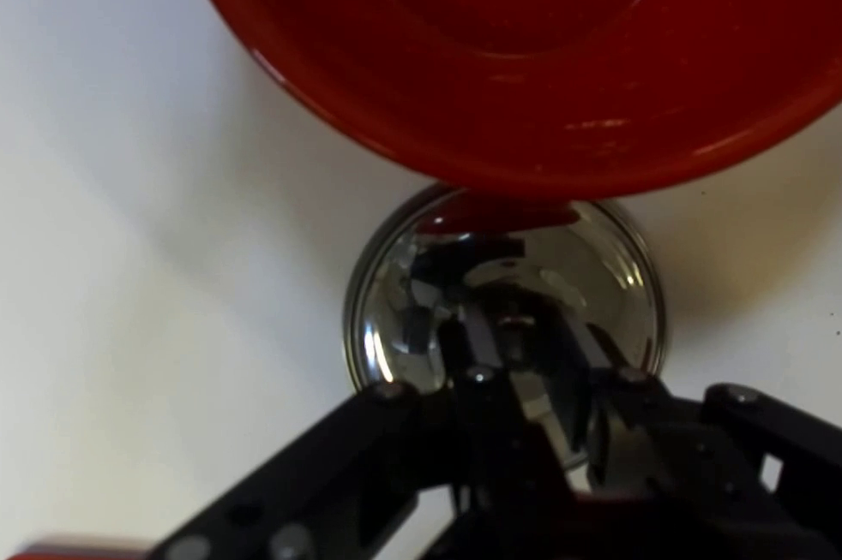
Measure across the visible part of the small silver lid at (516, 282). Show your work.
Physical span ≈ 8.9 cm
Edge pixels: (347, 296), (653, 271)
Span in the image = √((653 − 347)² + (296 − 271)²) = 307 px
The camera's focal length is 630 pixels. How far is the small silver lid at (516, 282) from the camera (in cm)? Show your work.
Depth = focal length × physical span / span in the image = 630 × 8.9 / 307 = 18.3 cm
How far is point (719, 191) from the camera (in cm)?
18.2
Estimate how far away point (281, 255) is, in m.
0.184
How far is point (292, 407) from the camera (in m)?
0.190
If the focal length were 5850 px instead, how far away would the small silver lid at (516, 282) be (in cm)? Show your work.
Depth = focal length × physical span / span in the image = 5850 × 8.9 / 307 = 169.6 cm
